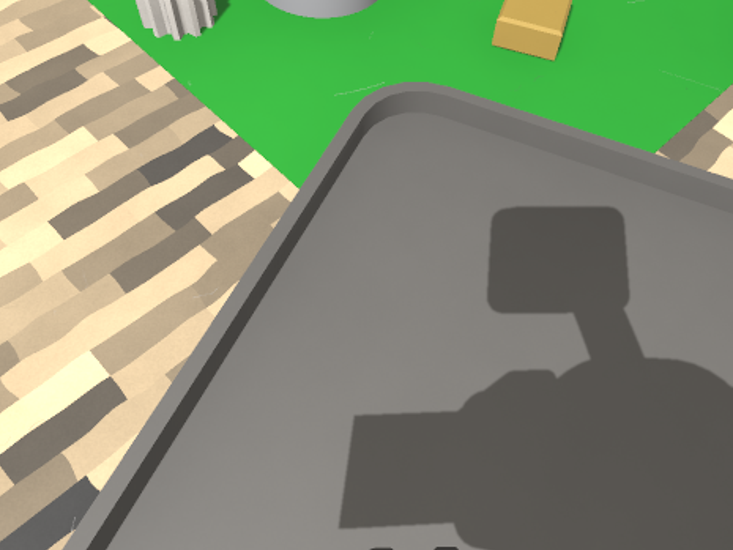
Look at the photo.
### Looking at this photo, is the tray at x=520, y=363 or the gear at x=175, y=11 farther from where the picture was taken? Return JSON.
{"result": "gear"}

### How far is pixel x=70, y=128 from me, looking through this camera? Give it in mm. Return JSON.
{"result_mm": 256}

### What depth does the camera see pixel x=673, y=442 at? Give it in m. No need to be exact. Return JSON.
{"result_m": 0.19}

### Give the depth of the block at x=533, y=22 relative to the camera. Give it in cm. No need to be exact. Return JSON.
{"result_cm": 28}

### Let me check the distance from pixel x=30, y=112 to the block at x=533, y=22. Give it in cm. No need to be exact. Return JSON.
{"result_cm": 21}

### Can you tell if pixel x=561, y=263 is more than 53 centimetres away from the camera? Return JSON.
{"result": false}

